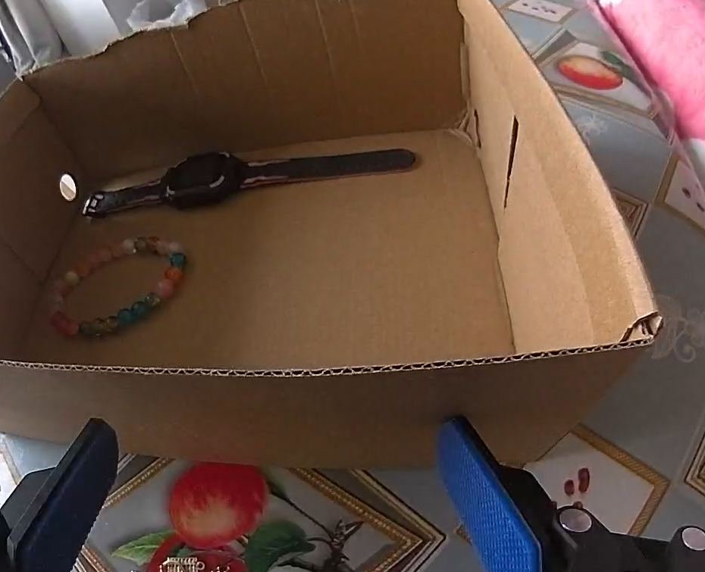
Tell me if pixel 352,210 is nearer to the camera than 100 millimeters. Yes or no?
no
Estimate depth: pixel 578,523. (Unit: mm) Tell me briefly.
Looking through the camera, pixel 578,523 is about 70 millimeters away.
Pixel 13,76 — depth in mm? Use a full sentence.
The distance between the camera and pixel 13,76 comes out to 1047 millimeters.
